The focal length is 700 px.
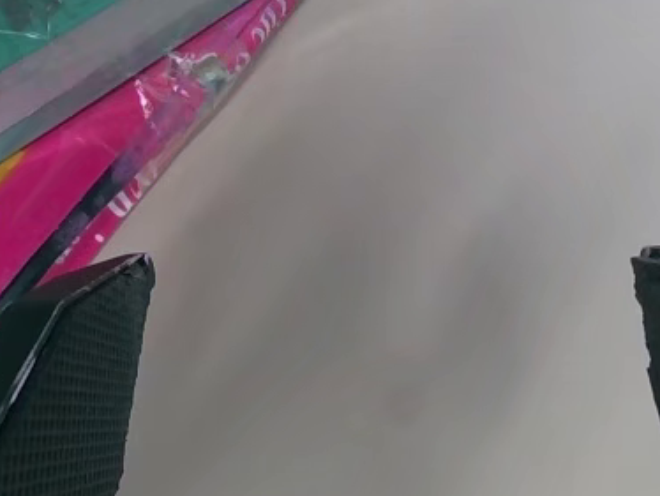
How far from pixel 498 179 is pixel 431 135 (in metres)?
0.022

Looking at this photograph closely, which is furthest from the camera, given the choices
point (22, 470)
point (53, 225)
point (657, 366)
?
point (53, 225)

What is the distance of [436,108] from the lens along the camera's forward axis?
189mm

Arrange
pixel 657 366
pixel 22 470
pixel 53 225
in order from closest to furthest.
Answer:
1. pixel 22 470
2. pixel 657 366
3. pixel 53 225

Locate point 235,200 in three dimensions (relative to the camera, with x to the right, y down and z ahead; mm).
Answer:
(-24, -12, 174)

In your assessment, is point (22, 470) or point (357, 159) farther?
point (357, 159)

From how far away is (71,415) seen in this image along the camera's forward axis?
0.073m

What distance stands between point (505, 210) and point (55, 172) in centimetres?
11.2

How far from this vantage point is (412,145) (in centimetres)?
18.6

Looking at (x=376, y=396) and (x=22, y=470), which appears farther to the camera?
(x=376, y=396)

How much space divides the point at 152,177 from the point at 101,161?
1.5 centimetres

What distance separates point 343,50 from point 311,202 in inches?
1.84

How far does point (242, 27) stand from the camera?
173mm

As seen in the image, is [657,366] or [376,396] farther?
[376,396]

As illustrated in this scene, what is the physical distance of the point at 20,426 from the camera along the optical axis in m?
0.064

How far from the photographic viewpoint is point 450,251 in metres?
0.179

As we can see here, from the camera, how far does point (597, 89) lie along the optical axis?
0.203m

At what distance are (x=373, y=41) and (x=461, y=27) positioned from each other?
0.089 ft

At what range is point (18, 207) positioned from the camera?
14.8 centimetres

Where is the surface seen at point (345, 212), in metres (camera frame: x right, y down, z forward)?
(0.004, -0.009, 0.178)

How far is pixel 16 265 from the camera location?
145 millimetres

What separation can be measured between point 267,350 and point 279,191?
0.132 ft

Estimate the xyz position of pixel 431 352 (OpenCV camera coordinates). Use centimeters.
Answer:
(2.4, 2.5, 17.0)
